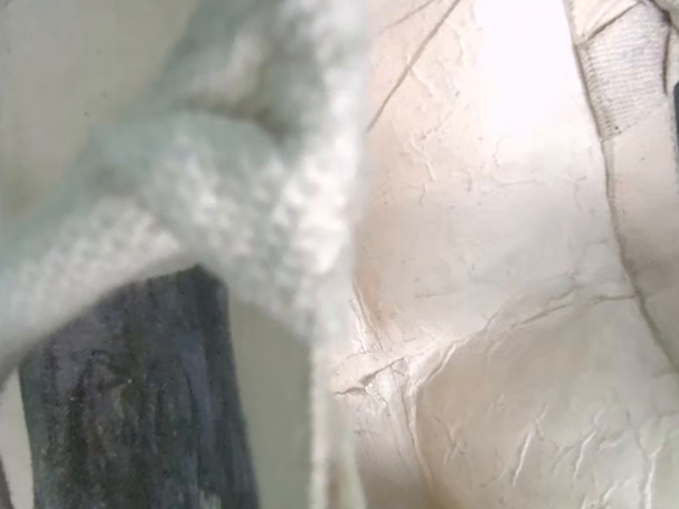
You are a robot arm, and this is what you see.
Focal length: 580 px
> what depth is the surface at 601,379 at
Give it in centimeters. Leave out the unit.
27.0
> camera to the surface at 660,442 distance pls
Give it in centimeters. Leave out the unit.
25.3
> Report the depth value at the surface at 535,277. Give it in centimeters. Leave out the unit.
28.8
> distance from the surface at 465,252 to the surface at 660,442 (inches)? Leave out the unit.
4.3
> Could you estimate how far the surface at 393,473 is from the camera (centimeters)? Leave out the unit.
31.6
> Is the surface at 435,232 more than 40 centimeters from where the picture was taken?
Nope
